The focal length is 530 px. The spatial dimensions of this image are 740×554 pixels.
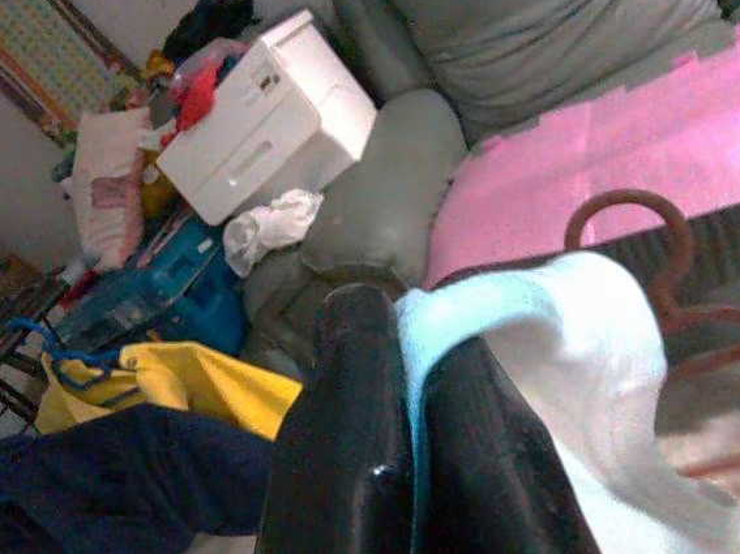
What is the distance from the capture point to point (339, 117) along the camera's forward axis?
109.5 centimetres

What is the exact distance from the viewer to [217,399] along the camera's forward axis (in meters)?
0.710

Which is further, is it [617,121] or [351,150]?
[351,150]

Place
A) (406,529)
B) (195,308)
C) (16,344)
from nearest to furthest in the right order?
(406,529) → (16,344) → (195,308)

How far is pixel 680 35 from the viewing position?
0.977 metres

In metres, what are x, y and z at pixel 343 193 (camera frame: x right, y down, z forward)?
(-0.051, -0.159, 1.011)

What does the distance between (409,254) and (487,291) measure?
32.31 inches

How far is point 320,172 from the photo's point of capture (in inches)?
42.90

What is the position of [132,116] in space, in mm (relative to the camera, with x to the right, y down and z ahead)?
(-583, -393, 1278)

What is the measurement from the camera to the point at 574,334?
0.101 meters

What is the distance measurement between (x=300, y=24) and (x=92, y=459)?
0.960 m

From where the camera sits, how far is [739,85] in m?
0.727

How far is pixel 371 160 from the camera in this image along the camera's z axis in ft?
3.549

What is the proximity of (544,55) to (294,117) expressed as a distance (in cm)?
51.9

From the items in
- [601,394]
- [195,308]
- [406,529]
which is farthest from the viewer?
[195,308]

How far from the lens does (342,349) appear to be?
0.071 meters

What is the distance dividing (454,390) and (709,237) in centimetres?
76.1

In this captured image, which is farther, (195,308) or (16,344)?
(195,308)

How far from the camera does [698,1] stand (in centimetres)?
96.4

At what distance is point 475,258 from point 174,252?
64.4 cm

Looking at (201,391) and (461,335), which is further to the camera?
(201,391)

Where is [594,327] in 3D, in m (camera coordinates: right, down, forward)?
(0.045, 0.010, 0.107)

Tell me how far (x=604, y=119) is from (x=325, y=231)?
512 millimetres
